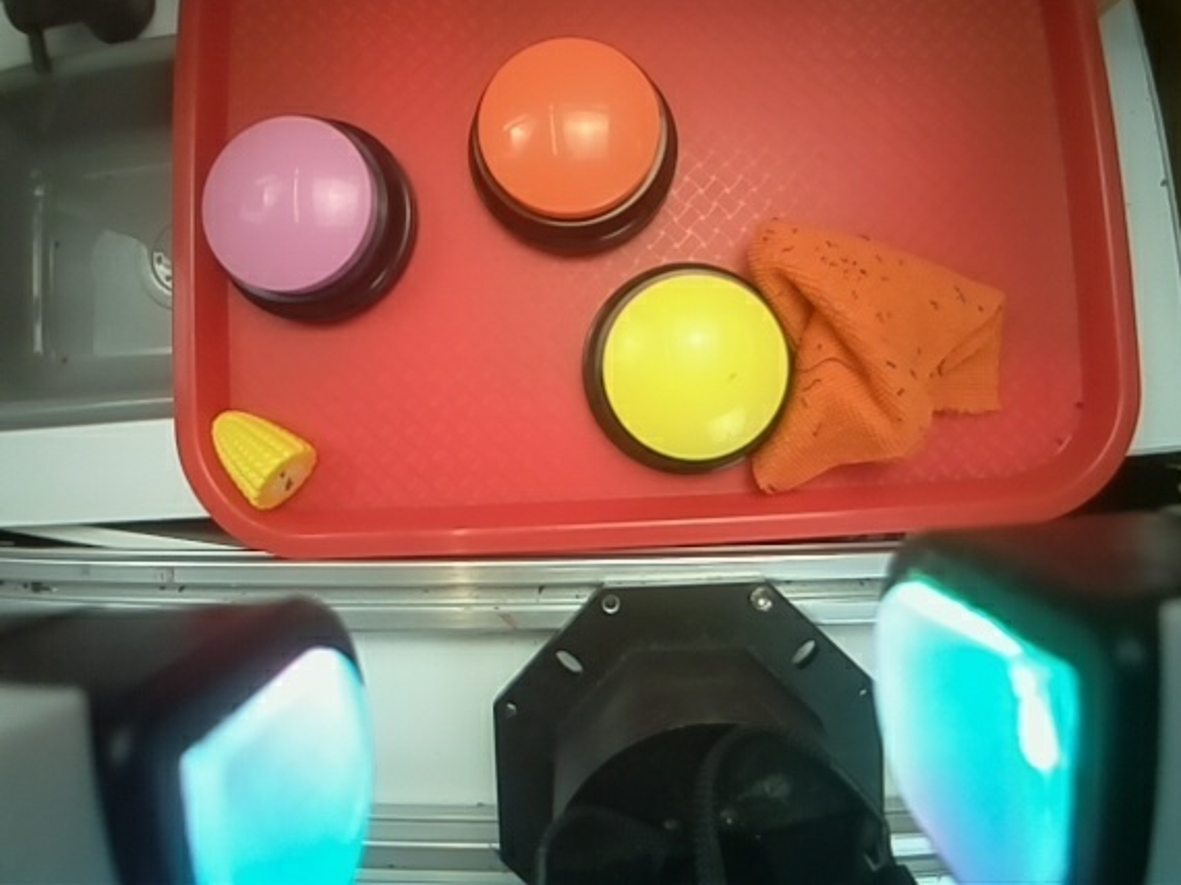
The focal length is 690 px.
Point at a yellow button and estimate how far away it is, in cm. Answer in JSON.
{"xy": [688, 363], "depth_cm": 26.5}
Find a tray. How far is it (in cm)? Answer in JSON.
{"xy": [624, 515], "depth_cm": 28.4}
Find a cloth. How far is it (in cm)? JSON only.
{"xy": [881, 357], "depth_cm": 27.3}
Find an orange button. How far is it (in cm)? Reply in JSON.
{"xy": [570, 127], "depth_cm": 26.7}
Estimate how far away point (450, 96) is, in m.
0.300
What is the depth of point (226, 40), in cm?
29.9
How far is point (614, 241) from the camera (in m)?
0.296
